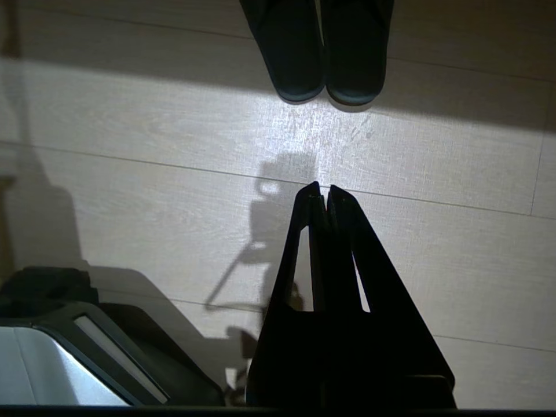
Query: camera to the spot at pixel (507,347) distance pls
[cm]
Result: approximately 53.7 cm
Query: What's the distance to the spot at pixel (499,197) from the camera position, in cm?
Result: approximately 52.9 cm
Query: How far from the camera would you say the spot at pixel (428,190) is, in cm?
Result: approximately 53.4 cm
Query: How far is it from the spot at pixel (146,33) over to the spot at pixel (535,66), in cm?
Result: approximately 56.3 cm
Query: How far is it from the spot at pixel (499,197) over to the spot at pixel (507,347), in cm?
Result: approximately 22.5 cm
Query: What's the range from the camera to the spot at pixel (389,100), in cm?
Result: approximately 53.1 cm
